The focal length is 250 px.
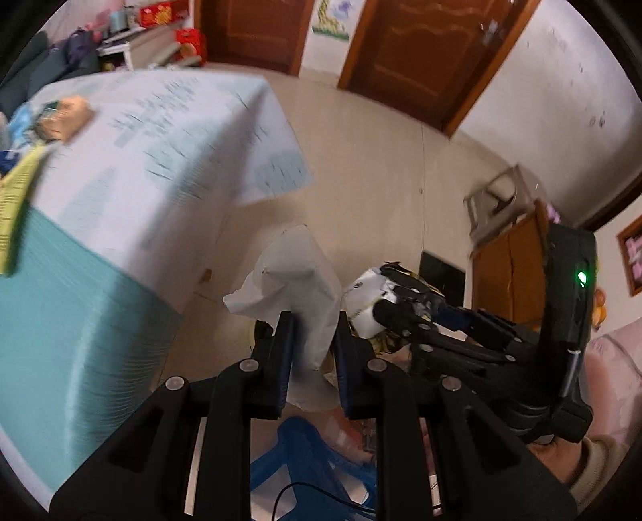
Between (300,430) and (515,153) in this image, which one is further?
(515,153)

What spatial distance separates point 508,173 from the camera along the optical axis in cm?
93.3

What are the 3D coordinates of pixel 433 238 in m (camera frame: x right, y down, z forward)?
(0.563, -0.072, 1.087)

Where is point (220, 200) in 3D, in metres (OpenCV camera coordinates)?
(-0.093, -0.052, 0.225)

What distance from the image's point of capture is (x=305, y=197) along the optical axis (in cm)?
101.5

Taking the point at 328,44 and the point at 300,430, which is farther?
the point at 328,44

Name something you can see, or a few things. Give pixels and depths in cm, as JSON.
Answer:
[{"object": "pale blue-and-white cloth", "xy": [152, 132], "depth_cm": 17.0}, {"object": "wooden cabinet", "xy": [510, 261], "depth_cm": 79.4}, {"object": "crumpled white tissue", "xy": [297, 276], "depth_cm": 12.3}]

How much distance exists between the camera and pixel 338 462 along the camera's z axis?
464 millimetres

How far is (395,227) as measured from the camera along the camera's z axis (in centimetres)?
105.8

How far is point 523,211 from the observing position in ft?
2.794

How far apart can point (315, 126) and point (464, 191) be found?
1001 mm

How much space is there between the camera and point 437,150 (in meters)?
1.445

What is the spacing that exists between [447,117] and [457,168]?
538 mm

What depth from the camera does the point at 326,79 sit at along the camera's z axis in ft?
4.823

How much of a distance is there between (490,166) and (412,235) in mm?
1346

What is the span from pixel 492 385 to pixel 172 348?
32.79 inches

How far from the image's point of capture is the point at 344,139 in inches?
48.96

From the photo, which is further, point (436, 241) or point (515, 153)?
point (515, 153)
